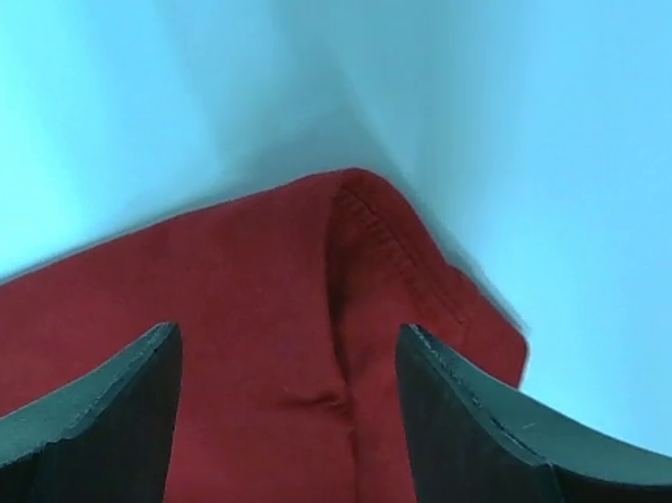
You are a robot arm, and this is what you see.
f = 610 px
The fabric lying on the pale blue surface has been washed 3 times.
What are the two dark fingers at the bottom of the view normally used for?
Gripping and holding objects
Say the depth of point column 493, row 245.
Relative to the camera, point column 493, row 245 sits at a depth of 7.5 in.
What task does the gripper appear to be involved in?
It appears to be handling or folding a piece of fabric.
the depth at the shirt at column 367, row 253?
Measured from the camera, the shirt at column 367, row 253 is 7.2 in away.
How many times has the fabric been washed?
The fabric has been washed 3 times.
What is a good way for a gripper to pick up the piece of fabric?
Pinch a fold or edge gently
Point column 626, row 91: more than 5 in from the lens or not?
Yep.
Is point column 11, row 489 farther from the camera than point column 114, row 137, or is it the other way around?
Of point column 11, row 489 and point column 114, row 137, the one sitting further away is point column 114, row 137.
